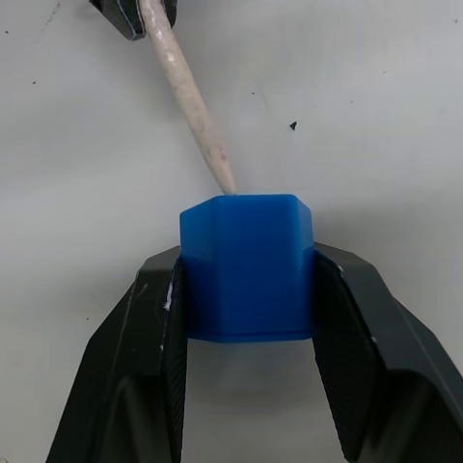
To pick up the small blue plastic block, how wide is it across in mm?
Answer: 28 millimeters
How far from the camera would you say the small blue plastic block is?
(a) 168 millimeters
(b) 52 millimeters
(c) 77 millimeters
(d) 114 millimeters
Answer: (c) 77 millimeters
